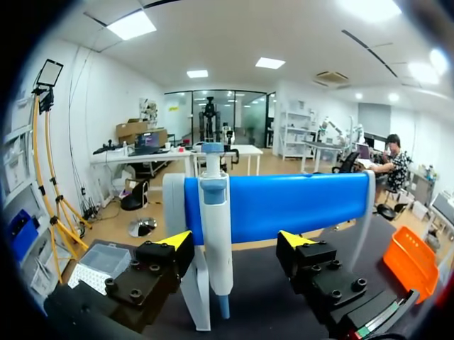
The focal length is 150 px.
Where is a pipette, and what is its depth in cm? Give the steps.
Pixel: (214, 227)
Endpoints: (202, 230), (231, 229)
Apparent span = √((231 − 202)² + (230 − 229)²) = 29 px
Real span ≈ 2.3 cm
Depth = focal length × real span ÷ apparent span = 150 × 2.3 ÷ 29 = 11.9 cm
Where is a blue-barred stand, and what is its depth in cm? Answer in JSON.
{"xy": [298, 204], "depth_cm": 15.2}
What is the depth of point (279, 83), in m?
3.94
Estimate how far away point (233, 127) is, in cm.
548.0
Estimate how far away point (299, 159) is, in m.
4.47
